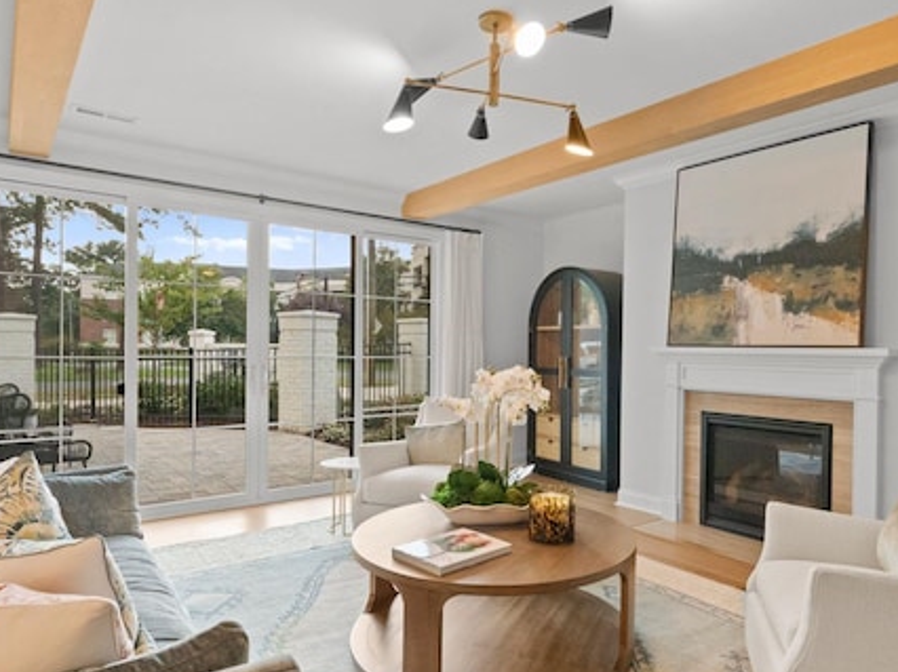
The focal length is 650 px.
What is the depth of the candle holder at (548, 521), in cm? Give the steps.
Edges: (551, 490), (551, 545)
Actual size ≈ 20.6 cm
Size in pixels = 545 - 490 = 55 px
Depth = focal length * actual size / size in pixels = 650 * 20.6 / 55 = 243.5 cm
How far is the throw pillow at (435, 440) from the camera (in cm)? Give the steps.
Edges: (405, 440), (465, 440)
Actual size ≈ 38.9 cm
Size in pixels = 465 - 405 = 60 px
Depth = focal length * actual size / size in pixels = 650 * 38.9 / 60 = 421.4 cm
